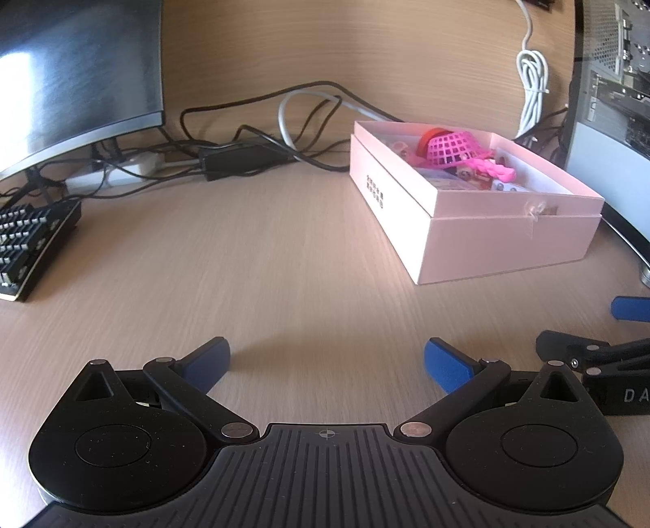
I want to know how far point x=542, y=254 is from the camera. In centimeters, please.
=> It's about 20 centimeters away.
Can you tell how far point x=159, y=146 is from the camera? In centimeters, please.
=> Looks like 39 centimeters.
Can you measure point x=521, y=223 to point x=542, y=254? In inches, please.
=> I get 2 inches.
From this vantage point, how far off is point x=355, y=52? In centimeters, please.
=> The camera is 34 centimeters from point x=355, y=52.
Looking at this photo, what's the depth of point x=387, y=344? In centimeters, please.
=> About 16 centimeters from the camera.
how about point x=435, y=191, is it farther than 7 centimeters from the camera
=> Yep
